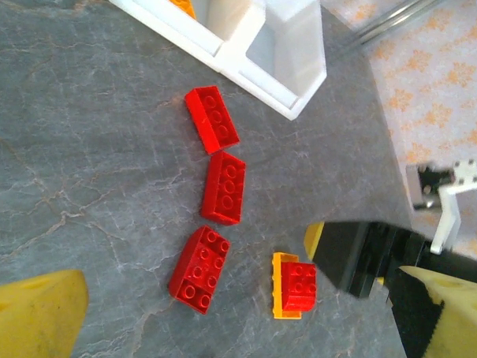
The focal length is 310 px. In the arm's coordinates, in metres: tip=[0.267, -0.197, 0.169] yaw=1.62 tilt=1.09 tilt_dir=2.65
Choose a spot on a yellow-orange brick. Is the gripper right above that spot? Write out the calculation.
Yellow-orange brick: pixel (277, 286)
Spot straight below the gripper: (69, 296)
Offset right in the image: about 0.193 m
Offset up in the image: about 0.013 m
Image right, in the arm's axes = (cos(yaw), sin(yaw)) = (cos(1.62), sin(1.62)) = (-0.049, 0.999)
Image up, in the arm's axes = (-sin(yaw), cos(yaw)) = (-0.999, -0.049)
Move = offset right * image right + offset up * image up = 0.193 * (-0.049, 0.999) + 0.013 * (-0.999, -0.049) = (-0.022, 0.192) m
Target = tip + move = (0.267, -0.197) + (-0.022, 0.192) = (0.245, -0.005) m
Distance to move = sqrt((-0.022)^2 + 0.192^2) = 0.193 m
Lined up (within 0.02 m)? 0.193 >= 0.02, so no
